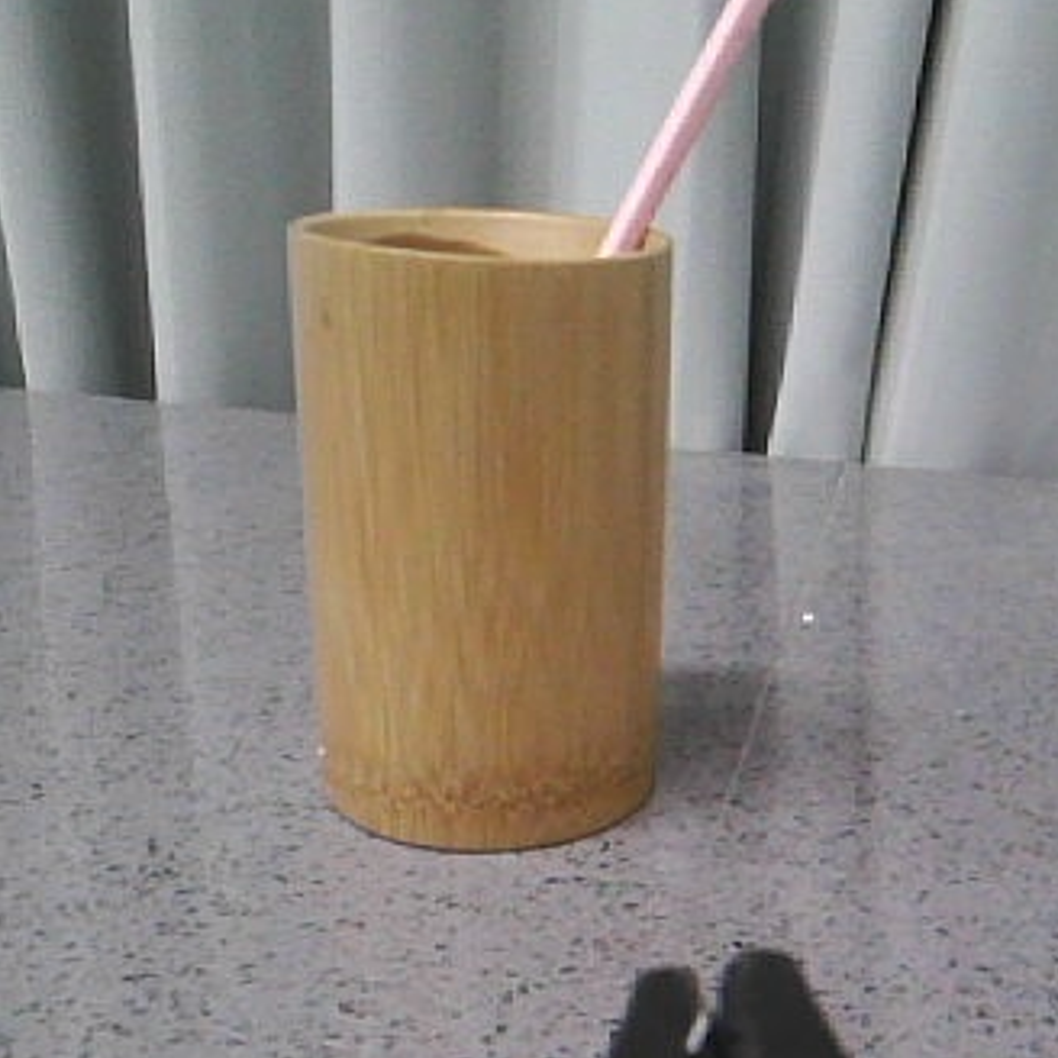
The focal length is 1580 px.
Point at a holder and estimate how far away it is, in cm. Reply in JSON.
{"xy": [482, 524], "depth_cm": 31.7}
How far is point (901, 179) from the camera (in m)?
0.654
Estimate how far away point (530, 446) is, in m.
0.313
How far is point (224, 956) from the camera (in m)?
0.305
